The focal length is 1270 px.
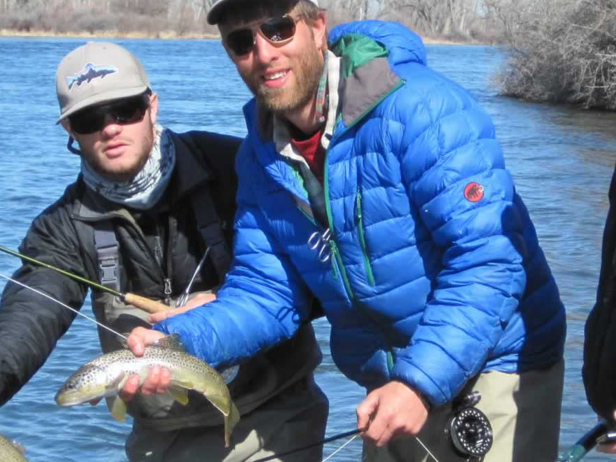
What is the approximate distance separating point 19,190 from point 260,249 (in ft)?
40.7

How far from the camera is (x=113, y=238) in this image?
160 inches

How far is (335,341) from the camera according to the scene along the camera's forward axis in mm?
3760

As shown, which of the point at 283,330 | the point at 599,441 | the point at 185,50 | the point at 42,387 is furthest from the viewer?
the point at 185,50

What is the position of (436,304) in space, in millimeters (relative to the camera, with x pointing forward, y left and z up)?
(3293, -334, -191)

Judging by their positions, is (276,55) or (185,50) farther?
(185,50)

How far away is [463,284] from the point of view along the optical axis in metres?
3.26

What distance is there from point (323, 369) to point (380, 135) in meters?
5.34

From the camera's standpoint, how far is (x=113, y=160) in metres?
3.91

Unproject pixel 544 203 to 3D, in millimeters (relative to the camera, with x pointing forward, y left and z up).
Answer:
(14974, -2806, 329)

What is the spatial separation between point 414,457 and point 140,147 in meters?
1.27

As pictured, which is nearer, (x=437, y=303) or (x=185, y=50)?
(x=437, y=303)

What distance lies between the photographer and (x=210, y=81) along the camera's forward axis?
36460mm

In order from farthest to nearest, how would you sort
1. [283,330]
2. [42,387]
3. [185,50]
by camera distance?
[185,50]
[42,387]
[283,330]

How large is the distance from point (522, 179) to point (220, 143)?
43.4 ft

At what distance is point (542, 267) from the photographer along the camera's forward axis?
3.63 metres

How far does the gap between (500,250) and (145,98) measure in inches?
52.3

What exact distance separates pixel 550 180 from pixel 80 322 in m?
8.61

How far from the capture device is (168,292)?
4117mm

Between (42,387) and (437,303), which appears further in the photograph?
(42,387)

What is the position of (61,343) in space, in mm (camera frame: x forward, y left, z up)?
(9355, 1813, -826)

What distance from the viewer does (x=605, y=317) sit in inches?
121

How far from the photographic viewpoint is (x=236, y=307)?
12.4 feet
